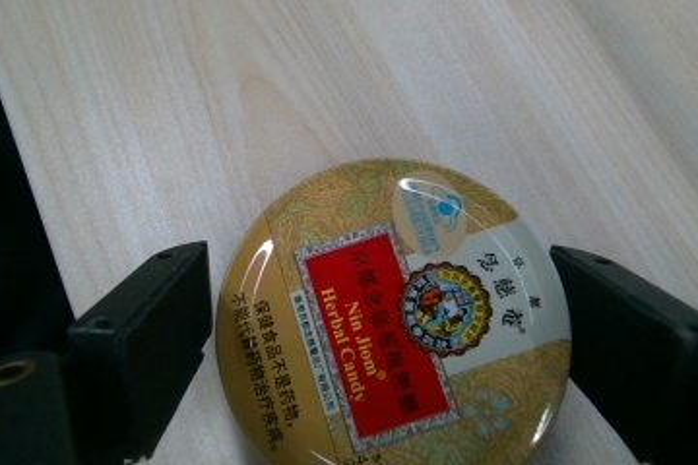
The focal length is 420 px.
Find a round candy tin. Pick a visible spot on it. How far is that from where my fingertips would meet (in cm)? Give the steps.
Where the fingertips would meet: pixel (366, 256), depth ~ 11.2 cm
Round candy tin: pixel (394, 328), depth ~ 8.3 cm
Forward = object depth - fingertip depth = 8.3 - 11.2 = -2.9 cm
Right of the fingertips ~ 0.3 cm
Down from the fingertips ~ 1.2 cm
Distance = sqrt(forward**2 + right**2 + down**2) = sqrt((-2.9)**2 + 0.3**2 + 1.2**2) = 3.2 cm
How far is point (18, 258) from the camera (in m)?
0.175
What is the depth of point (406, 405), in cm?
8.0
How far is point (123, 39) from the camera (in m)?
0.124
